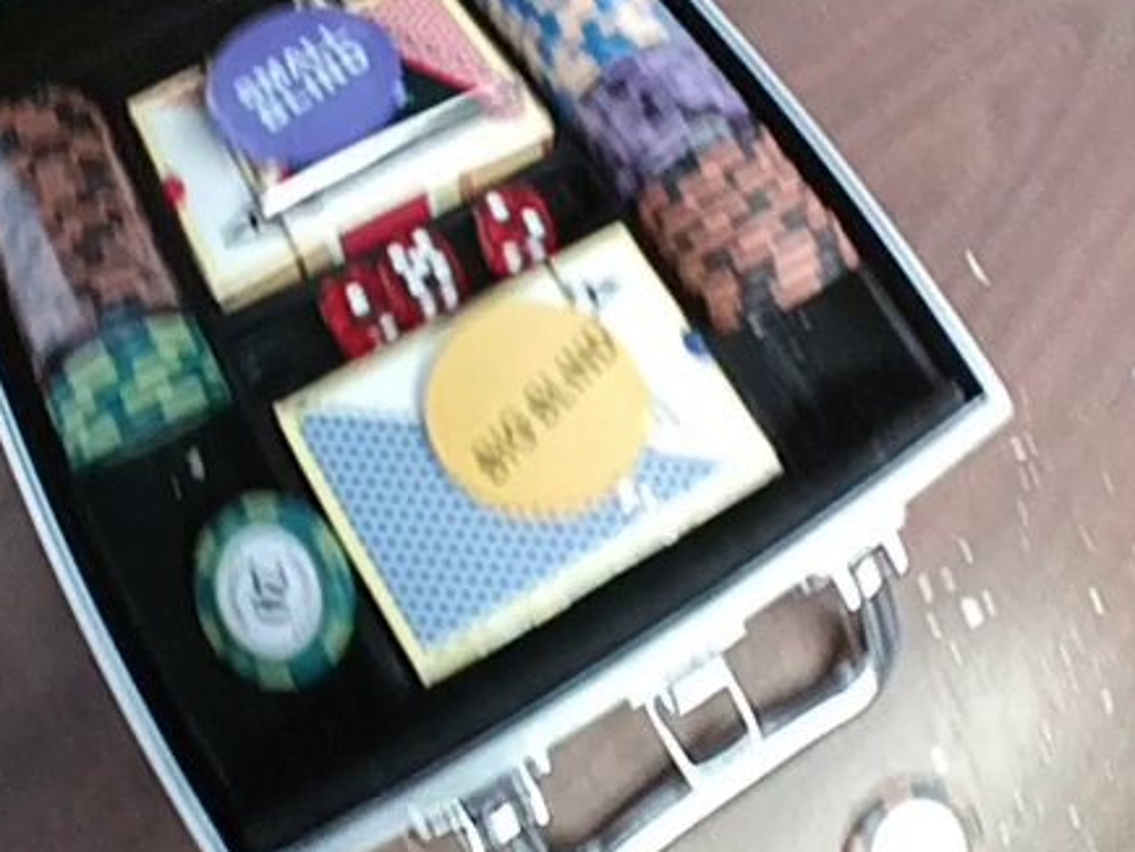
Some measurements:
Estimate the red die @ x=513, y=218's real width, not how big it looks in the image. I'd say 0.7 in.
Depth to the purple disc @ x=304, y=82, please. I'd say 7.3 in.
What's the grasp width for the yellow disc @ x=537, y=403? It measures about 1.9 in.
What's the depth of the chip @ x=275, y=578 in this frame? I'd estimate 7.1 in.
